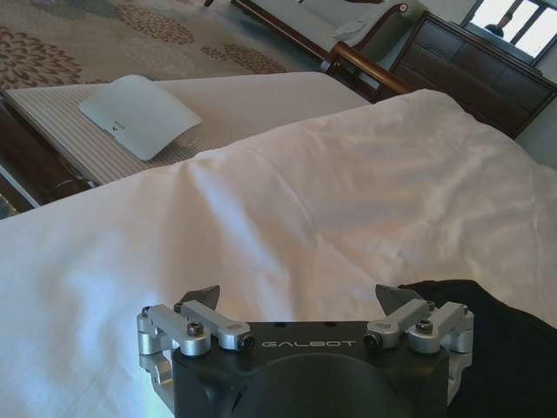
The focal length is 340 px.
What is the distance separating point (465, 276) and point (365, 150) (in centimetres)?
27.5

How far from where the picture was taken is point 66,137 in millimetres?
608

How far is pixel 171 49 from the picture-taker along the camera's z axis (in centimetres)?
221.5

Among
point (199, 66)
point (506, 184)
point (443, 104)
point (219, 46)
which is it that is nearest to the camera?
point (506, 184)

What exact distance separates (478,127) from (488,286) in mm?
1002

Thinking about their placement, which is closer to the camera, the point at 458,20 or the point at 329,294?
the point at 329,294

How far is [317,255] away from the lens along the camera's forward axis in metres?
0.383

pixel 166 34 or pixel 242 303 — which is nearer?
pixel 242 303

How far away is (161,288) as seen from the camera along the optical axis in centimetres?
25.4

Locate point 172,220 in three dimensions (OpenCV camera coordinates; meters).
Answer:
(-0.094, 0.007, 0.300)

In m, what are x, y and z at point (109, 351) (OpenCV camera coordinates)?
(-0.109, 0.088, 0.217)

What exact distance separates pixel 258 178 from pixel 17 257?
0.766 feet

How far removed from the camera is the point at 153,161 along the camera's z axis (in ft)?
2.163

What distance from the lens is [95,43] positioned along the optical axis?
184.3cm

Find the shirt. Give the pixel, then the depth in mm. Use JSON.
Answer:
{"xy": [500, 349], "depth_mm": 335}

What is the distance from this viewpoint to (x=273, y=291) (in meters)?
0.312

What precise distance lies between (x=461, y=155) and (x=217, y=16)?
9.799 ft

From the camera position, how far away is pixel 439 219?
573 millimetres
